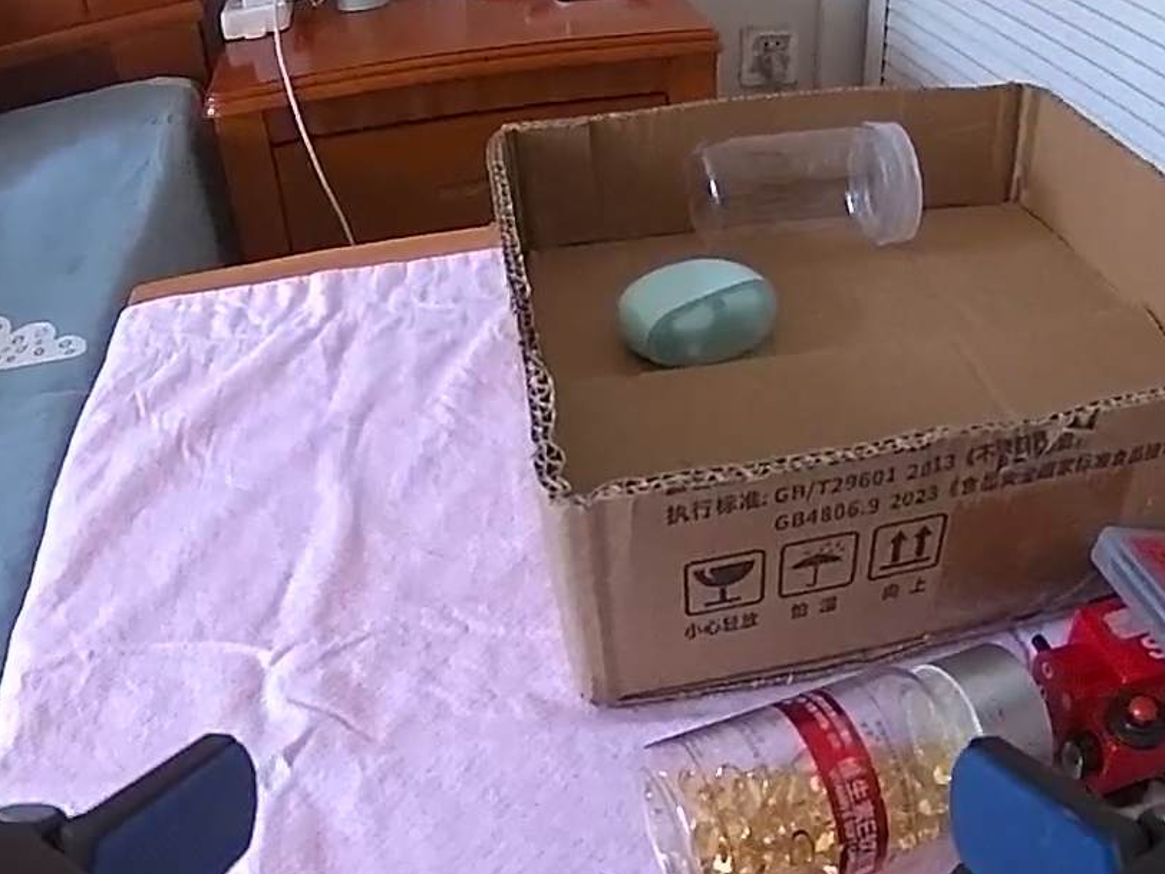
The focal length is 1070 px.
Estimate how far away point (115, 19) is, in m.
0.95
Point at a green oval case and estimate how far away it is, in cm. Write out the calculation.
Position in the image: (699, 315)
Edge pixels: (616, 320), (775, 302)
Apparent span = √((775 - 616)² + (320 - 302)²) = 160 px
Actual span ≈ 5.9 cm
Distance from the camera = focal length · actual span / apparent span = 1070 · 5.9 / 160 = 39.5 cm
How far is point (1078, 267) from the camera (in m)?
0.43
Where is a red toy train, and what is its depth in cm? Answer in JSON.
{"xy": [1134, 699], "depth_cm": 24.0}
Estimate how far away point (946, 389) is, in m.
0.36
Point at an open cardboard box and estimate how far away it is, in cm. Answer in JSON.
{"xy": [976, 505], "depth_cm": 25.9}
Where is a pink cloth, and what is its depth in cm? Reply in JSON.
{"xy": [302, 534], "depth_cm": 34.6}
